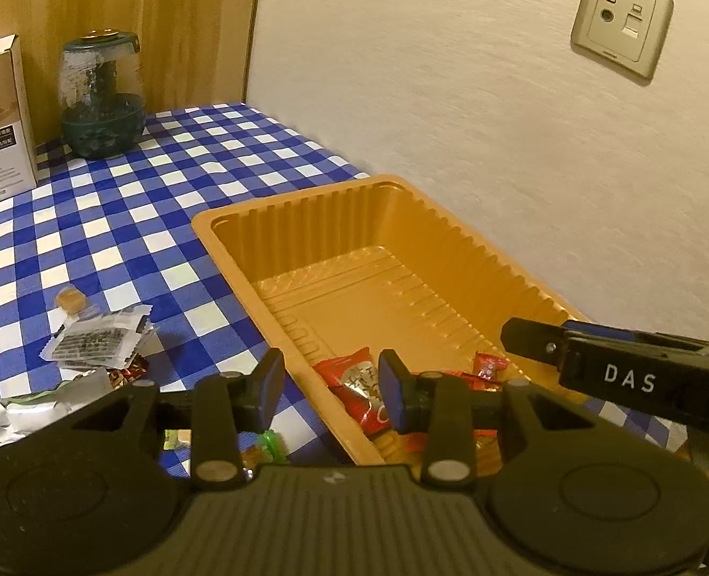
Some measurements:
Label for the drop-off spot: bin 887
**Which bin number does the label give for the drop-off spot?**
The label gives bin 887.

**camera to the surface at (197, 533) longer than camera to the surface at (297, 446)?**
No

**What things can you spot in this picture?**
Orange tray, red packets, other small packets, checkered tablecloth, dark-tinted container, box, wall plate, black gripper.

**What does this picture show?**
It shows a black gripper in front of an orange tray with red packets in it, on a table with a blue and white checkered cloth.

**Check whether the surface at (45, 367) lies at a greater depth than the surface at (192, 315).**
No

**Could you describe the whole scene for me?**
A table covered with a blue and white checkered cloth stands against a pale wall, with an orange plastic tray holding a few red-wrapped packets. More small packets lie on the cloth to the left of the tray, and a dark-tinted container and part of a box sit farther back. A black gripper reaches in from the bottom of the view.

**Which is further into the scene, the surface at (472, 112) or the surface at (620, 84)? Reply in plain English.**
Between the surface at (472, 112) and the surface at (620, 84), the more distant from the lens is the surface at (472, 112).

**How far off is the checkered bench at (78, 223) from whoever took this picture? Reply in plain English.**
From the viewpoint of this photo, the checkered bench at (78, 223) is 342 mm away.

